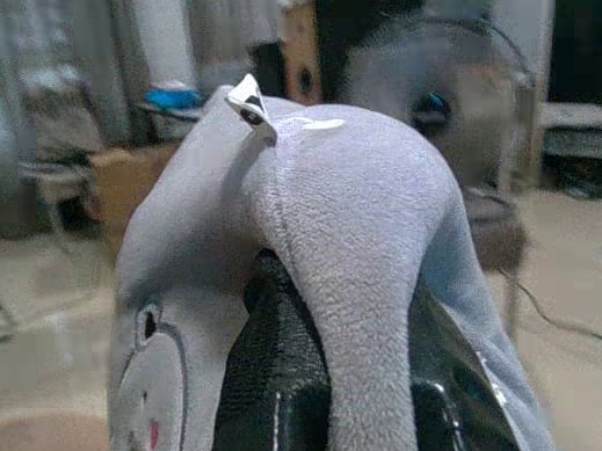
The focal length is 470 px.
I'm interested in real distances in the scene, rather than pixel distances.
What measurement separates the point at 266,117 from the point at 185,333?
0.056 metres

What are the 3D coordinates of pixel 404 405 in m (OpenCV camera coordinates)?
(0.013, 0.022, 0.059)

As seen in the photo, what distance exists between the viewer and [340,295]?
63 millimetres

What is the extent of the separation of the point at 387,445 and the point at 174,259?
7.5 cm

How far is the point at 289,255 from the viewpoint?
0.222ft

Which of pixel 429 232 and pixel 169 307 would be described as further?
pixel 169 307

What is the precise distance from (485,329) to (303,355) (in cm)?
6.8

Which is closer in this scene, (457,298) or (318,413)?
(318,413)

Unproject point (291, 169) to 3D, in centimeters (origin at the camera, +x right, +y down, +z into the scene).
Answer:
(-0.2, -0.9, 7.7)

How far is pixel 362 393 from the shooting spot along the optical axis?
0.059 m

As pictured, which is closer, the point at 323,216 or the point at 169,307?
the point at 323,216

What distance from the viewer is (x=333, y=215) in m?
0.070

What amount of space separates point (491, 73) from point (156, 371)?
1150 millimetres

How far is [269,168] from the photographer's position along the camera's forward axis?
3.13 inches

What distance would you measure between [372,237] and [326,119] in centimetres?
3.1

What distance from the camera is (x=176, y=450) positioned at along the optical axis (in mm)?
97

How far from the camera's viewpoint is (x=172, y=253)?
11.7 cm

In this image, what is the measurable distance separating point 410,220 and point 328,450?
0.034m

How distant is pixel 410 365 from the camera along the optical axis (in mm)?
61

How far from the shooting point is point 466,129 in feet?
3.566

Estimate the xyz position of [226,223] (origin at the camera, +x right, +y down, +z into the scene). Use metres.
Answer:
(-0.015, 0.000, 0.095)

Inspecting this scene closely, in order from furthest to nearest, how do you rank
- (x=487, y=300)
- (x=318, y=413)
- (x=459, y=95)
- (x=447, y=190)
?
1. (x=459, y=95)
2. (x=487, y=300)
3. (x=447, y=190)
4. (x=318, y=413)

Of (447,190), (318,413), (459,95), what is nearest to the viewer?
(318,413)
